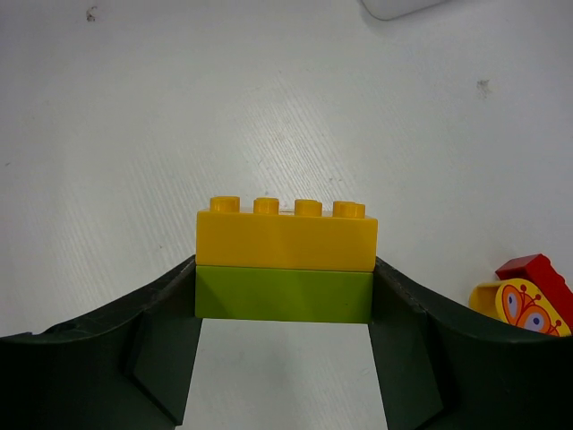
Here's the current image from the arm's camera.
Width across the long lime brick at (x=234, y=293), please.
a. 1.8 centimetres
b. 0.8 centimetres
a. 1.8 centimetres
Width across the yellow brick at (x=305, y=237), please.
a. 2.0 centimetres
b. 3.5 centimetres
a. 2.0 centimetres
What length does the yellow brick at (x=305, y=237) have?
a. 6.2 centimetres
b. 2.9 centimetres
a. 6.2 centimetres
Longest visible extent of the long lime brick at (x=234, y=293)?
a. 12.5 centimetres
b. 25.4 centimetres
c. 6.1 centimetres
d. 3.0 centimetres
c. 6.1 centimetres
